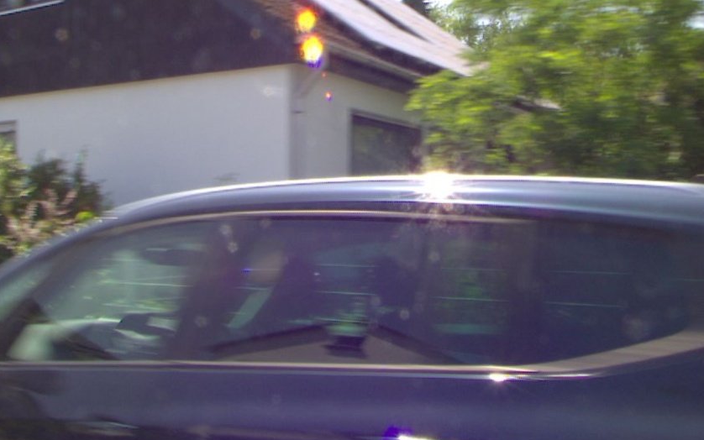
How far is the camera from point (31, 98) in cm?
1231

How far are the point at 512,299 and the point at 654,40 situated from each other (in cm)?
818

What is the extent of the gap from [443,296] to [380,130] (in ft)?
34.0

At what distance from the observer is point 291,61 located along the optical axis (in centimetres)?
972

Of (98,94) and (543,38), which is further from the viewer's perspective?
(98,94)

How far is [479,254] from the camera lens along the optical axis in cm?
224

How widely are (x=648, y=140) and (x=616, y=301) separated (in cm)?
814

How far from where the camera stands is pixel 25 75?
1226 cm

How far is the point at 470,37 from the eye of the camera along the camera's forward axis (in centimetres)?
1007

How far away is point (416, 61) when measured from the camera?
1255 centimetres

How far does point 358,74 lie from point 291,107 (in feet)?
4.06

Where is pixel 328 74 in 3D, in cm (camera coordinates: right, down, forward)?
(-31, -180, 1059)

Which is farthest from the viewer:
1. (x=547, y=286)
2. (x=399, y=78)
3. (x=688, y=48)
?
(x=399, y=78)

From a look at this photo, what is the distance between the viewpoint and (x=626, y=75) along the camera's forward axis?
10685 millimetres

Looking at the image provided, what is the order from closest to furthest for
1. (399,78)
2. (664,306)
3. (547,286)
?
(664,306) → (547,286) → (399,78)

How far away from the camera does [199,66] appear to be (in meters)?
10.4

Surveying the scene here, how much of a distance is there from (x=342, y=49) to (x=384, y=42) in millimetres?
1740

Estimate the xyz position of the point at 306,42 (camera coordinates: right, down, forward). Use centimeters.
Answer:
(-52, -195, 943)

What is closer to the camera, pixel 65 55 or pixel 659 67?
pixel 659 67

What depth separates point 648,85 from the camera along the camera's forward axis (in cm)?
905

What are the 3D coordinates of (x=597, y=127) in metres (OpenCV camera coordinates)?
(2.74, -1.00, 9.20)

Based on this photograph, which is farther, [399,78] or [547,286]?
[399,78]

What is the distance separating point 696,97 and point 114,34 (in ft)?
24.4
